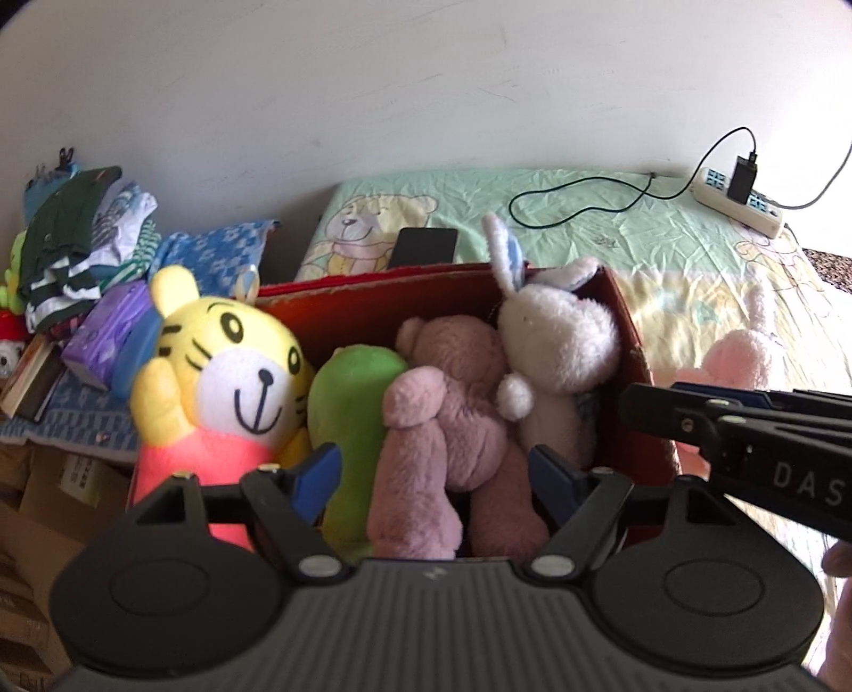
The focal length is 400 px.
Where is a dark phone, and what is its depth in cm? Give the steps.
Position in the image: (418, 246)
Endpoints: (393, 248), (455, 248)
Apparent span = 455 - 393 = 62 px
Physical span ≈ 7.1 cm
Depth = focal length * physical span / apparent span = 400 * 7.1 / 62 = 45.8 cm
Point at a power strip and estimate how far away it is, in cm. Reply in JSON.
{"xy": [759, 214], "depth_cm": 43.8}
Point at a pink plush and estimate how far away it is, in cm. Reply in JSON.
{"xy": [445, 441], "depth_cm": 19.5}
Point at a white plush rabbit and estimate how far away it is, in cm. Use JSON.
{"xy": [560, 339], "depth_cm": 19.5}
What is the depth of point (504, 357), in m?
0.224
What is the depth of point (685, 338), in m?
0.354
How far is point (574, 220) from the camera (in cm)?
48.3
